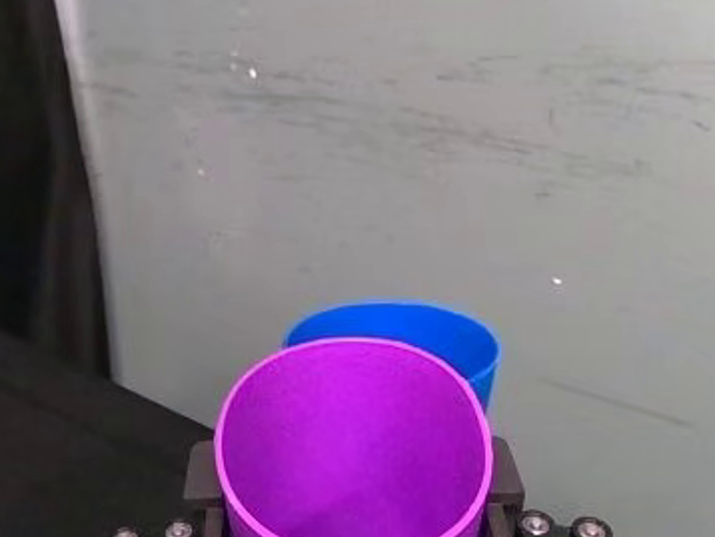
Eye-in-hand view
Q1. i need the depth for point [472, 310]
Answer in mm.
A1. 695 mm.

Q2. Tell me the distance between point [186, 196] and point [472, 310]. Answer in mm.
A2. 366 mm.

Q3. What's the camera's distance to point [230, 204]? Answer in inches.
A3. 33.1 in.

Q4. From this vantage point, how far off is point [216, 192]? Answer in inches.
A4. 33.4 in.

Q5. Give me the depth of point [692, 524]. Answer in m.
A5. 0.639 m.

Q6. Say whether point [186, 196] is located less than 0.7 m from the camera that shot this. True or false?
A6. False.

